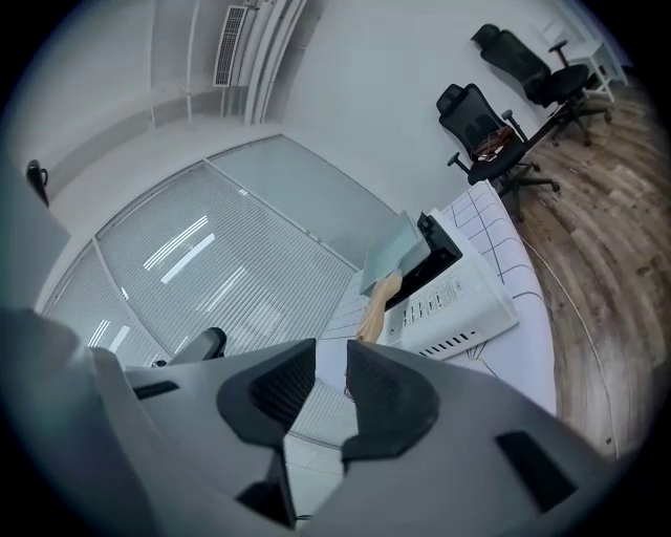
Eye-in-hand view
How far is the spot at <355, 169> to the spot at <294, 178>?
[1] 85 centimeters
[2] 52 centimeters
1
Estimate the distance that separates the spot at <301, 179> and the spot at <246, 264>.
[1] 96 centimeters
[2] 53 centimeters
1
Find the real distance, not the image one, between the spot at <451, 243> and the spot at <319, 246>.
[1] 63 centimeters
[2] 94 centimeters
[3] 42 centimeters
2
Give me the range from the camera to the spot at <362, 187>.
[1] 174 centimeters
[2] 113 centimeters
1
